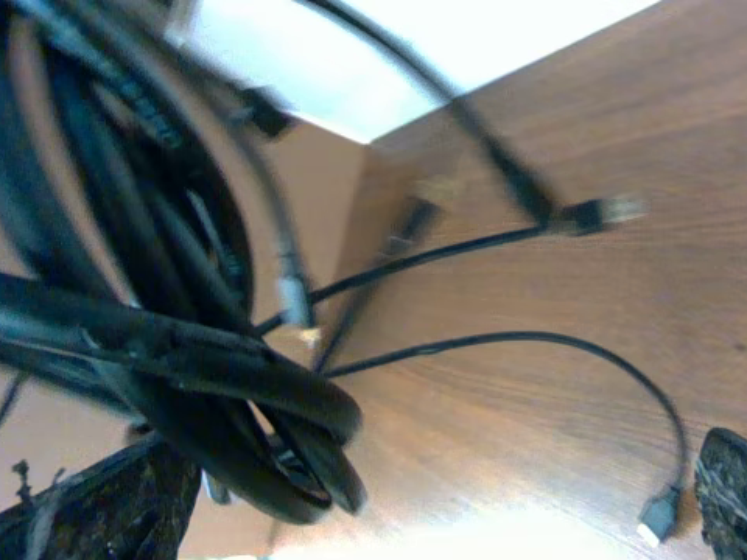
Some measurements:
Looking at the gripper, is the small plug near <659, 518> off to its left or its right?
right

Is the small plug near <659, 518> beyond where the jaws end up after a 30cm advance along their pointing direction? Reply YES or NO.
NO

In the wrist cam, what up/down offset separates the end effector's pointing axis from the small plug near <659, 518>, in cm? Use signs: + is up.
-23.1

